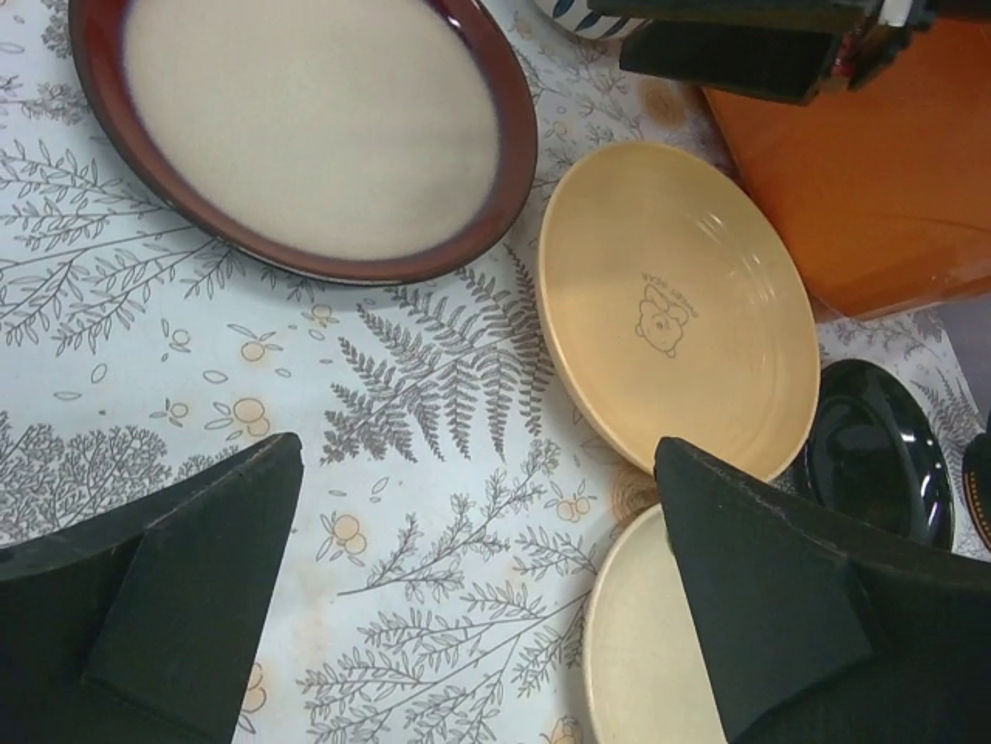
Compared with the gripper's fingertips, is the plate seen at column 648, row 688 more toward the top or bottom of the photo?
bottom

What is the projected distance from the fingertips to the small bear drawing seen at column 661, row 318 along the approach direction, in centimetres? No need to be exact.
16 cm

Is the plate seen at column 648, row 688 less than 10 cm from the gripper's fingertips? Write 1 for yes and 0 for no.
0

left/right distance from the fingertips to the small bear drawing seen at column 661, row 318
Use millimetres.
right: 102 mm

